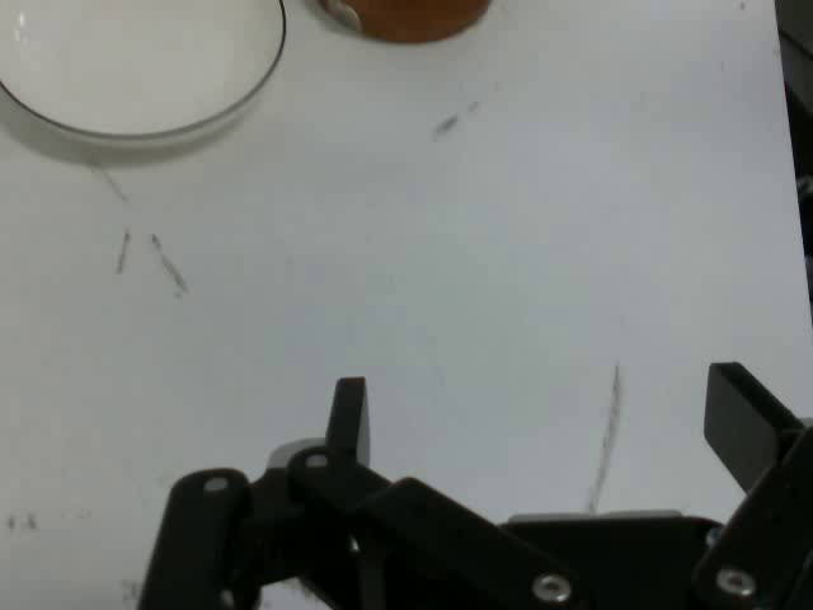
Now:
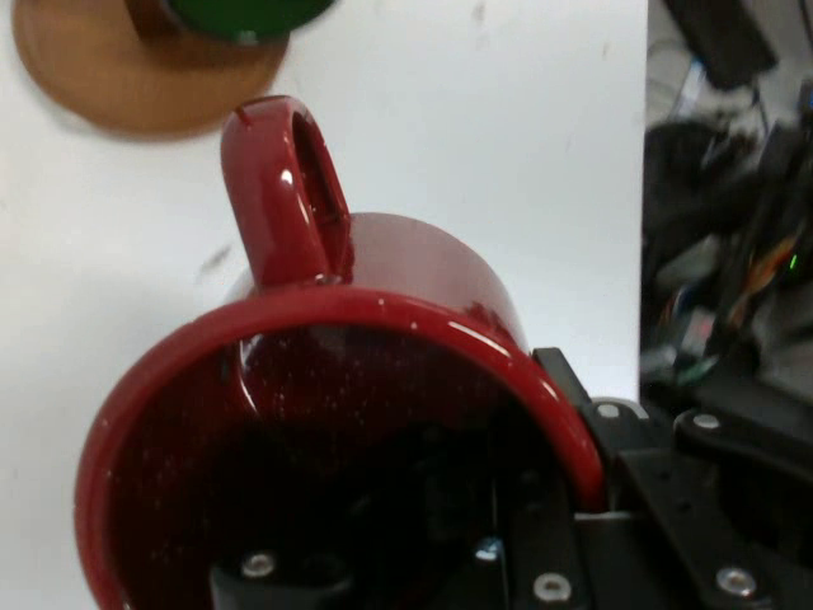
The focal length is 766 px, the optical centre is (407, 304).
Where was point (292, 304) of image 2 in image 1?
out of view
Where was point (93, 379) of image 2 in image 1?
[360, 200]
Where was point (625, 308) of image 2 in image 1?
[782, 186]
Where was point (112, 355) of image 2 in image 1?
[373, 185]
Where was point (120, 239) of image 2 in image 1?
[377, 110]
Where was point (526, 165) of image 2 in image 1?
[688, 84]
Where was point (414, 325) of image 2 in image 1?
out of view
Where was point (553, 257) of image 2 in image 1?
[718, 147]
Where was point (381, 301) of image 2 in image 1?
out of view
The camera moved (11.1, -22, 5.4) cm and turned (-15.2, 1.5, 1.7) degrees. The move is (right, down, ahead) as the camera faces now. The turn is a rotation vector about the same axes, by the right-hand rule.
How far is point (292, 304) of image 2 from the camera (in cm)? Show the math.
In image 1: out of view, so can't triangulate
Estimated depth: about 12.5 cm
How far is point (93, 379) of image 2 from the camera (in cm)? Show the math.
In image 1: (360, 200)
Lens distortion: small
Without the rotation = (360, 200) rotated by (15.2, -1.5, -1.7) degrees = (329, -19)
Shift in y = -19 - 379 = -398 px
Pixels from centre = -19 - 304 = -323 px
Depth = (focal length * move down - pixels from centre * move ahead) / shift = (766 * (-22) - (-323) * 5.4) / (-398) = (-16852 - (-1744.2)) / (-398) = -15107.8 / (-398) = 38.0 cm
